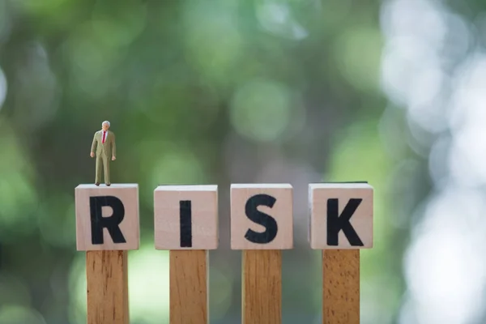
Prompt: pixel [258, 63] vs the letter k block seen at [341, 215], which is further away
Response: It would be pixel [258, 63].

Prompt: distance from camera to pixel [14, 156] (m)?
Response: It's 0.320 meters away.

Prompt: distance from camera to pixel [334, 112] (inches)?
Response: About 12.4 inches from the camera.

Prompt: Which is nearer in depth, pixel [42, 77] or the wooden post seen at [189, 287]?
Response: Looks like the wooden post seen at [189, 287].

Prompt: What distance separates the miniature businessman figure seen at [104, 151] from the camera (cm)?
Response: The depth is 25.3 centimeters.

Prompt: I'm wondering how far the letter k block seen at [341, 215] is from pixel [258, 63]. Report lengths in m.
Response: 0.093 meters or so.

